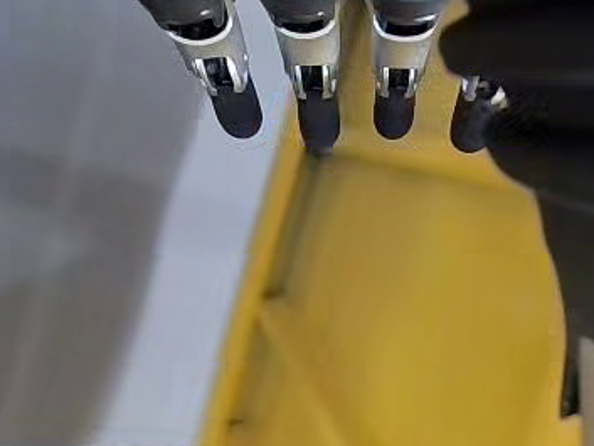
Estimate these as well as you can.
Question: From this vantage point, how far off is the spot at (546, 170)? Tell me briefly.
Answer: Approximately 5.9 cm.

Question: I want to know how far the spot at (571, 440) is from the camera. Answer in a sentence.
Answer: The depth is 13.6 cm.

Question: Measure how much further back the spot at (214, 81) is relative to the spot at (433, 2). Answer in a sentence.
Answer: The spot at (214, 81) is 3.4 cm farther back.

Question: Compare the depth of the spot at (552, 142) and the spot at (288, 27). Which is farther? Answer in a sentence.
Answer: The spot at (288, 27) sits farther back.

